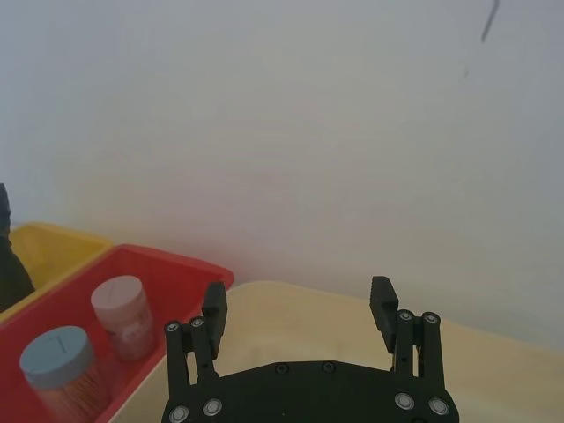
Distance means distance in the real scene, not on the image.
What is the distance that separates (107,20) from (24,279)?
33.7 centimetres

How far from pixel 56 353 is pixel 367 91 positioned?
340 millimetres

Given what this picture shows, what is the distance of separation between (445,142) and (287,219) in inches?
7.66

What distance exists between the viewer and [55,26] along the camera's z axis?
1.417 ft

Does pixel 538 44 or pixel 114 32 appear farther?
pixel 114 32

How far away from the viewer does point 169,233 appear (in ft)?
1.750

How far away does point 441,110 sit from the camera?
284 mm

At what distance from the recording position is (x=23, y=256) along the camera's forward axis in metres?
0.495

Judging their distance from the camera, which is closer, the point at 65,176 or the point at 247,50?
the point at 247,50

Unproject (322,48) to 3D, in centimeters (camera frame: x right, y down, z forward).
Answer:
(3.5, -14.5, 30.5)

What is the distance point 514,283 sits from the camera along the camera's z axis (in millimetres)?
321

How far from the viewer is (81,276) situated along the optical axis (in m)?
0.401

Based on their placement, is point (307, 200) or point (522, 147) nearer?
point (522, 147)

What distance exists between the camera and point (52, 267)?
51.5 centimetres

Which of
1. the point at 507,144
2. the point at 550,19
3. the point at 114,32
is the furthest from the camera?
the point at 114,32

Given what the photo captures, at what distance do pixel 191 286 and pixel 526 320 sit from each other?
0.356 meters

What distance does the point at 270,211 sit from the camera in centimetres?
42.3

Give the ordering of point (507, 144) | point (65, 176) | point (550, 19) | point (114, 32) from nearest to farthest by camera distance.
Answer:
1. point (550, 19)
2. point (507, 144)
3. point (114, 32)
4. point (65, 176)

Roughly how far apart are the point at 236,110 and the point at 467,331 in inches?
12.23

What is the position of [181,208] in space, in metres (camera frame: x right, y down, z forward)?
(-0.146, -0.005, 0.496)

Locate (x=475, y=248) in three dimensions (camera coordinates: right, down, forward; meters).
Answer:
(0.180, 0.034, 0.324)

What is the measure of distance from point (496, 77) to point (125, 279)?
377 millimetres

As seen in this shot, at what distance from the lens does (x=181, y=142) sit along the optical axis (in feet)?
1.436
